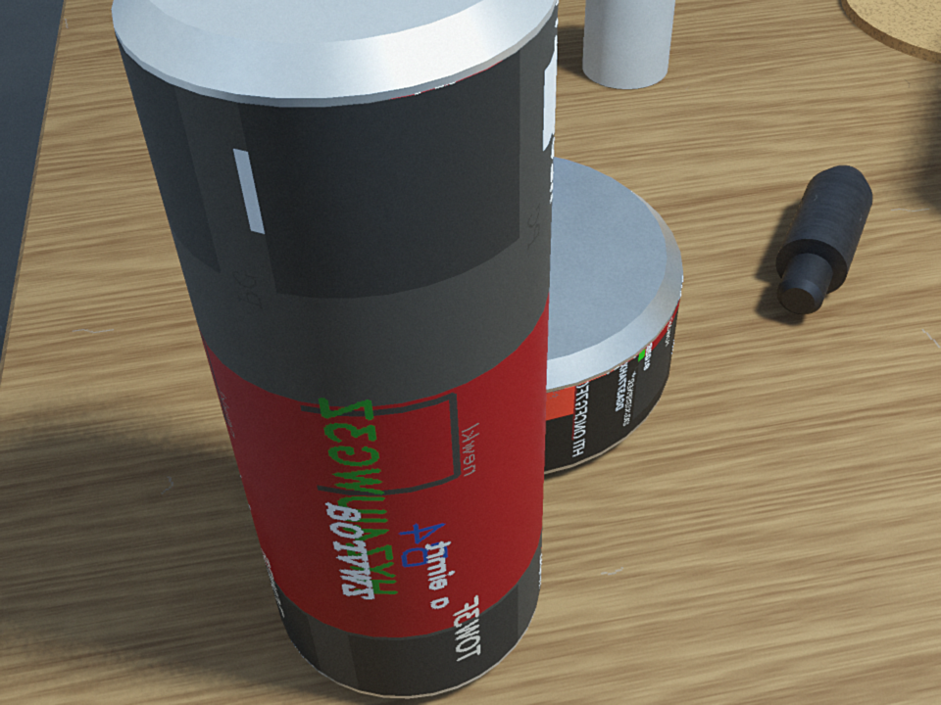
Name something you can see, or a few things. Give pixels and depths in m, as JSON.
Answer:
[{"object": "can", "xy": [370, 304], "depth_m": 0.129}]

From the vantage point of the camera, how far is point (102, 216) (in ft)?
1.027

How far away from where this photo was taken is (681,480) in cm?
23.7

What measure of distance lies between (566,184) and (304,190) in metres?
0.149

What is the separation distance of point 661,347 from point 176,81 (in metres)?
0.142

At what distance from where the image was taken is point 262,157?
0.115 m

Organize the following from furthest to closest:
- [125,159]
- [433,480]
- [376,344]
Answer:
[125,159], [433,480], [376,344]

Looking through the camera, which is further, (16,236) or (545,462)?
(16,236)

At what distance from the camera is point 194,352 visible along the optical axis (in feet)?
0.889

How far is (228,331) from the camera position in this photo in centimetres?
14.0

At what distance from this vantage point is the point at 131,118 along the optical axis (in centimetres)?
35.1

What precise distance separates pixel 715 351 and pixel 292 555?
0.436ft

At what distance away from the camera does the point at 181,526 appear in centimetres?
23.2

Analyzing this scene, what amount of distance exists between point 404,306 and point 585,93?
0.243 meters

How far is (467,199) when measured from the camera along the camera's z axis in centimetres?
12.4

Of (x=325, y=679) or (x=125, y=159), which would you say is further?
(x=125, y=159)

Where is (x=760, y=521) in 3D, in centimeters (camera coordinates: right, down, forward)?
(6.2, 3.6, 22.8)

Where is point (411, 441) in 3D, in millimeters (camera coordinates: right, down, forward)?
(-8, 12, 147)
